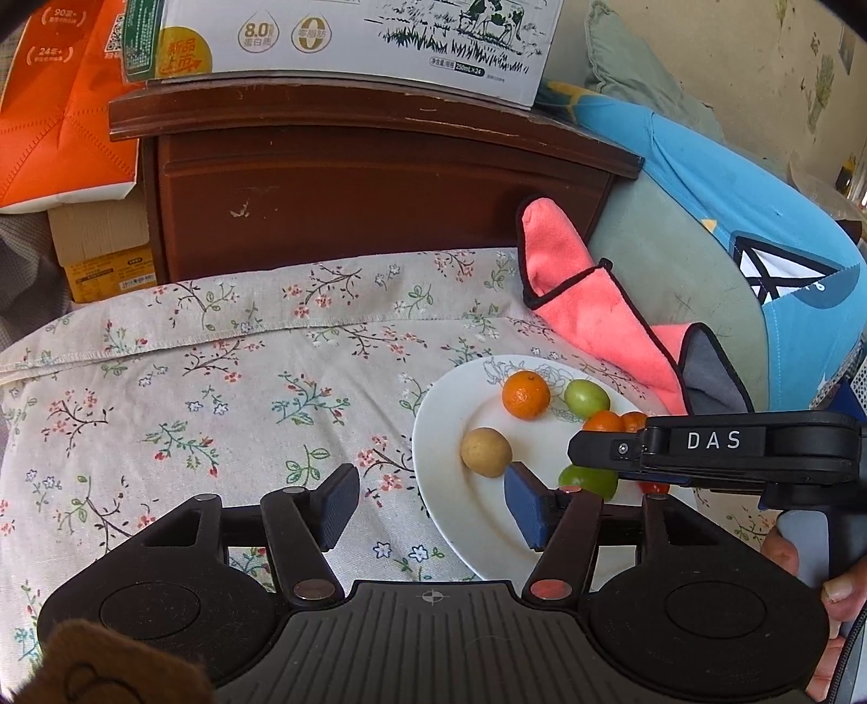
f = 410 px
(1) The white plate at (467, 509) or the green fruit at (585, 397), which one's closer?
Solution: the white plate
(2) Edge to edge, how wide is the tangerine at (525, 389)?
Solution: around 1.3 inches
